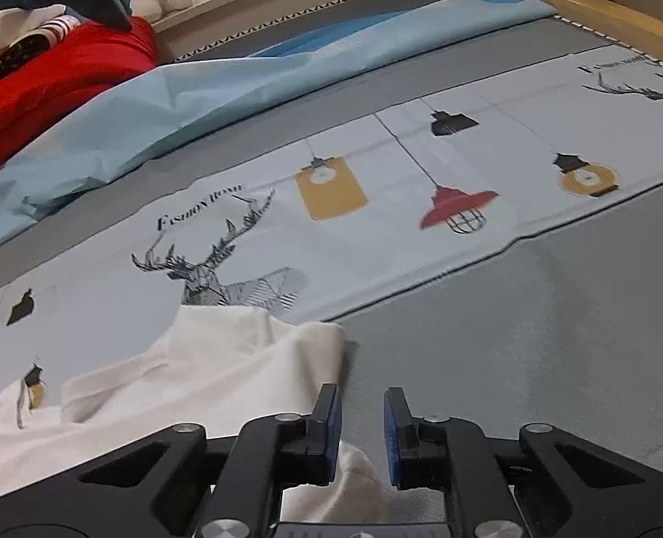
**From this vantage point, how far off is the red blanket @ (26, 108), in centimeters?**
70.3 centimeters

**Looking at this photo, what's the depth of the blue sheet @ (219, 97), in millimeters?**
719 millimeters

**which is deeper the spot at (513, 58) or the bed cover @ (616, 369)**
the spot at (513, 58)

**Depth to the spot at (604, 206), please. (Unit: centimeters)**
35.9 centimeters

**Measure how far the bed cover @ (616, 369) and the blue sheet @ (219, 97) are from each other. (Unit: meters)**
0.687 meters

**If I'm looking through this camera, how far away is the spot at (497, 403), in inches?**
10.5 inches

